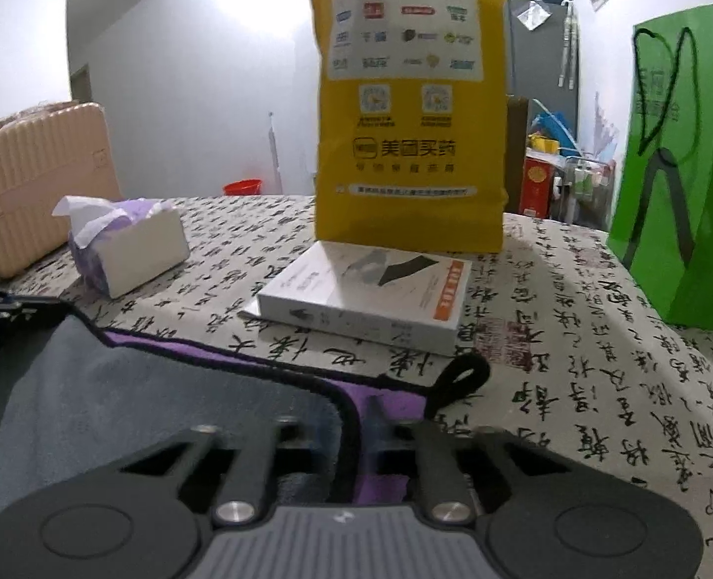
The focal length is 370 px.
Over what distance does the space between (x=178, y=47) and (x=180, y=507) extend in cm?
359.1

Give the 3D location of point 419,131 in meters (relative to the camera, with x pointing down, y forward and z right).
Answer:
(-0.123, 0.265, 0.049)

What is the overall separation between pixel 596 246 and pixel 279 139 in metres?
2.68

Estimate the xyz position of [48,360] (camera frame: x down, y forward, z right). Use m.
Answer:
(0.047, 0.196, -0.227)

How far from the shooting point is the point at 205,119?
2.72 meters

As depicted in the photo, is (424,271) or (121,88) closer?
(424,271)

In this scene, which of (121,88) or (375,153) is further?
(121,88)

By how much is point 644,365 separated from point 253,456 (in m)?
0.24

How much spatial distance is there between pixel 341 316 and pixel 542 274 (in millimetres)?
187

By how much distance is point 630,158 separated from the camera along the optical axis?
0.950ft

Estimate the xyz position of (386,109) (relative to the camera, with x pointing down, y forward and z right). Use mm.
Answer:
(-138, 256, 23)

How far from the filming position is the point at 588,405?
16.3cm

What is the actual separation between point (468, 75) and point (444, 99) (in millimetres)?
28

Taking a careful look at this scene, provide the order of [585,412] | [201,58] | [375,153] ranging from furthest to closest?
[201,58] → [375,153] → [585,412]

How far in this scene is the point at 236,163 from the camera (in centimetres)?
284.2

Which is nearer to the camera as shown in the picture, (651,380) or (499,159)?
(651,380)

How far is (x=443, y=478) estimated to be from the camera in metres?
0.06

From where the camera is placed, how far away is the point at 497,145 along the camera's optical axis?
27.5 cm

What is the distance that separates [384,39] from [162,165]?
3.64m

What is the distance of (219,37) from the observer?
90.93 inches

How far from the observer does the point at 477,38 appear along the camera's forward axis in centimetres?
22.3

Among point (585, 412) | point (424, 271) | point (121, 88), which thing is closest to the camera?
point (585, 412)

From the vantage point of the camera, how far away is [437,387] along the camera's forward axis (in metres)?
0.18
